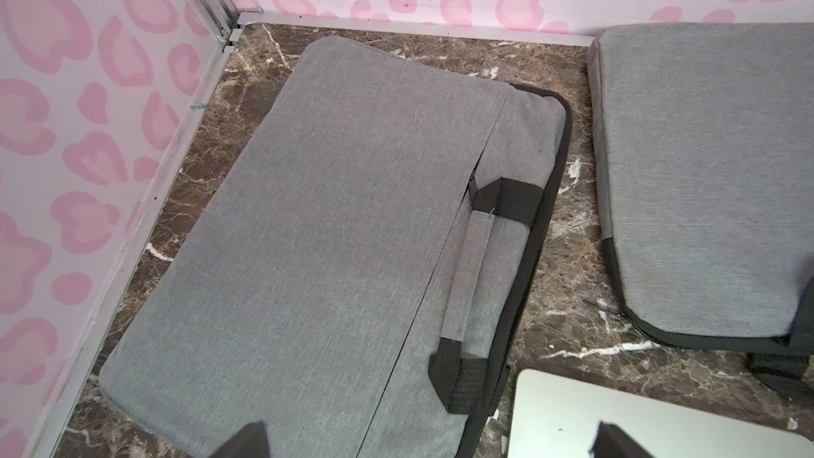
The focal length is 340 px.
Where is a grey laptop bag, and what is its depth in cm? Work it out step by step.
Location: (330, 315)
Endpoints: (224, 181), (505, 361)
Apparent size = sqrt((505 - 224)^2 + (361 - 181)^2) = 334 px
Physical size: about 29.7 cm
Depth = focal length * physical size / apparent size = 340 * 29.7 / 334 = 30.2 cm
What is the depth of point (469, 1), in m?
0.411
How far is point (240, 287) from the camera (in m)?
0.293
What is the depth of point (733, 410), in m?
0.268
